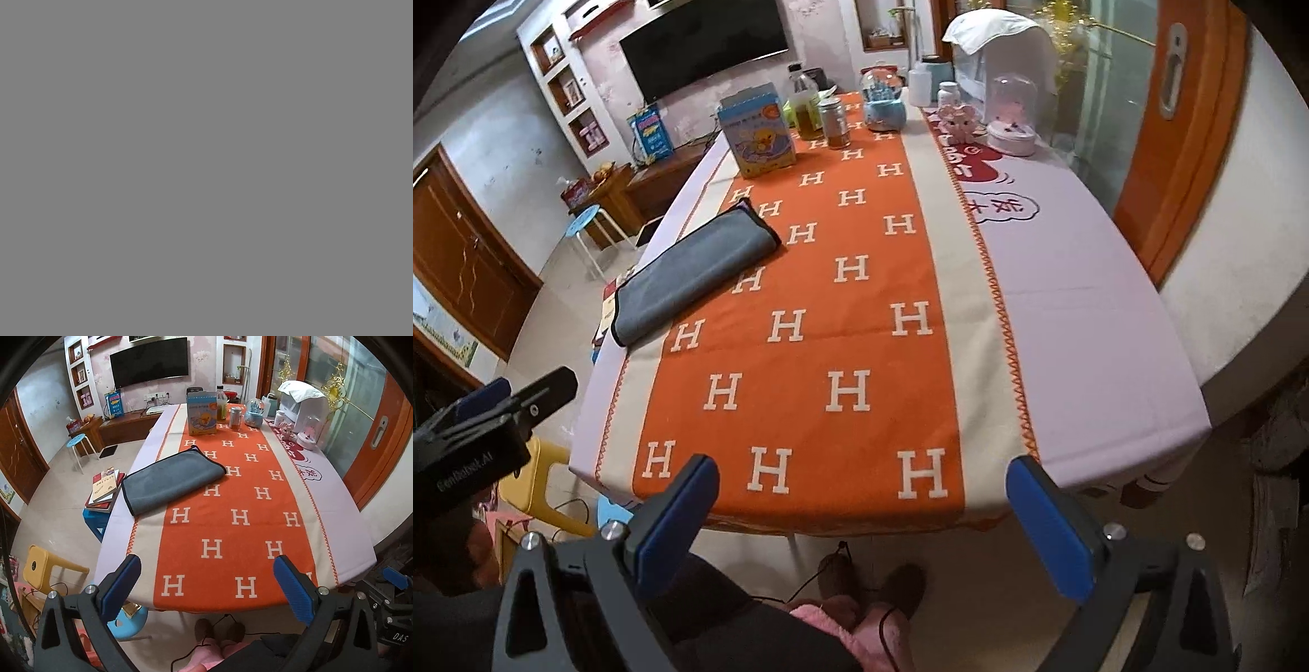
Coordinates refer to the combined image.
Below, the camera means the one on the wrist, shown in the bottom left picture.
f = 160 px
- more distant of the grey towel seen at (172, 482) / point (156, 625): Point (156, 625)
- nearer item, point (137, 548) vs point (75, 560): Point (137, 548)
- real distance point (98, 418) to the grey towel seen at (172, 482): 96.3 inches
- point (220, 579) distance to camera: 12.2 inches
- camera range to point (109, 427): 70.9 inches
- point (98, 418) camera depth: 68.5 inches
- distance camera to point (281, 623): 31.3 inches
